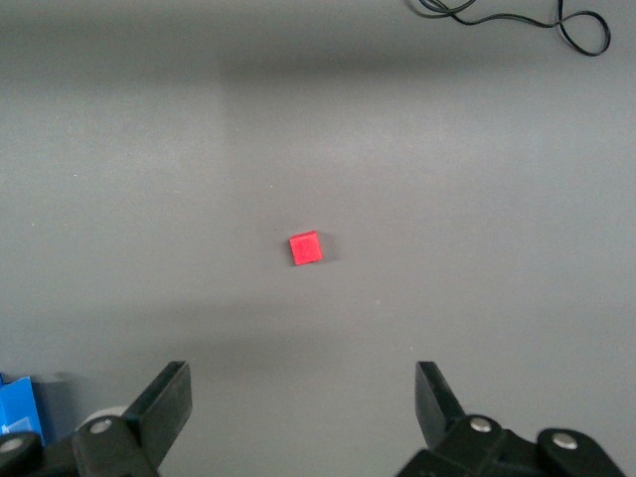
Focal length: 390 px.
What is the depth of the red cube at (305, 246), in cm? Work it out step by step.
True span ≈ 4.1 cm
Edges: (302, 234), (309, 263)
Span in pixels = √((309 - 302)² + (263 - 234)²) = 30 px
Depth = focal length · true span / span in pixels = 390 · 4.1 / 30 = 53.3 cm
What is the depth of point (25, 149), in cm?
52.1
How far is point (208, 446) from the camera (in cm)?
57.8
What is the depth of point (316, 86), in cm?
51.9
